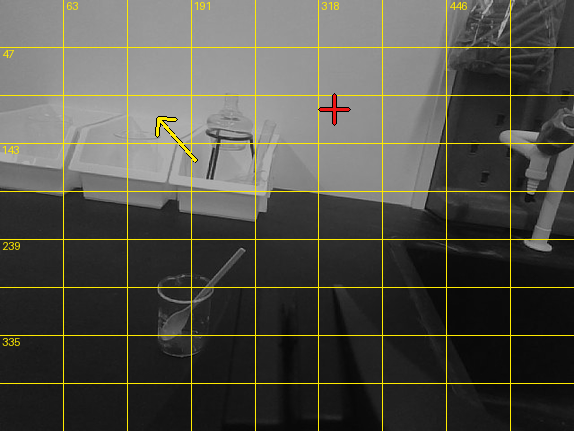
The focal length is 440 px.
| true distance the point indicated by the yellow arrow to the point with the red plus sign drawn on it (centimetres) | 36 |
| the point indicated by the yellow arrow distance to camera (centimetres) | 90 |
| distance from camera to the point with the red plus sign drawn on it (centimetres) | 88 |
